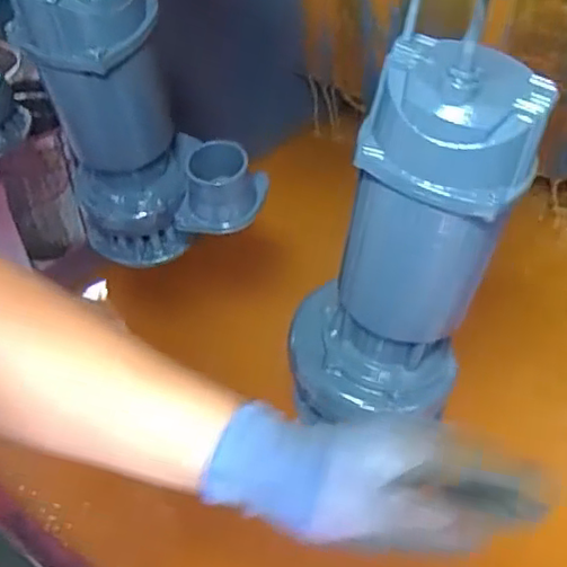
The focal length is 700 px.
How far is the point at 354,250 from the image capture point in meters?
0.565

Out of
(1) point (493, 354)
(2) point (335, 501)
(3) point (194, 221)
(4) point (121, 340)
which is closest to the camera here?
(2) point (335, 501)

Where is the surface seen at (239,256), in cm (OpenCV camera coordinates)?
(-10.0, -6.3, 162.9)

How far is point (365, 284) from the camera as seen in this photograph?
1.901 ft

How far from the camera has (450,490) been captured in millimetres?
386

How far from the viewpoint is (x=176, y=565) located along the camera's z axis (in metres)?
1.291

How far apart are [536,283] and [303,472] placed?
1.260m

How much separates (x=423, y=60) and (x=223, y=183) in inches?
14.75

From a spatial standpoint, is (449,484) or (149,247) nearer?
(449,484)

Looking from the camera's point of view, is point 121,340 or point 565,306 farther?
point 565,306

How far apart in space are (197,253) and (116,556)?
66.5 cm

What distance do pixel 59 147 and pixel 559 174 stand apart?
42.88 inches

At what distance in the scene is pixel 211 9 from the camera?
5.350 feet

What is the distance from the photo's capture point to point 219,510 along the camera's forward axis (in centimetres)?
134.2

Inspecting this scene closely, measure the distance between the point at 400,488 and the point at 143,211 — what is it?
1.918 feet

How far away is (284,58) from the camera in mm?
1670

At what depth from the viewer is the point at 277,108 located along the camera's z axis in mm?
1762

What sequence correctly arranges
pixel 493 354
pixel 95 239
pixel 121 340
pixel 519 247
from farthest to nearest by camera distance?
pixel 519 247 > pixel 493 354 > pixel 95 239 > pixel 121 340

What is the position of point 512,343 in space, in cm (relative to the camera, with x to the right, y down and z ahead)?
(47.9, 12.5, 143.7)

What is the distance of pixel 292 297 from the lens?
1.581 metres

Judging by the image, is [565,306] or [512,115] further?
[565,306]

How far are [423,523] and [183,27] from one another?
153.4 cm

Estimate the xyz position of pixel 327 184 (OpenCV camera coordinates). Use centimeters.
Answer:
(10.7, -24.1, 168.0)
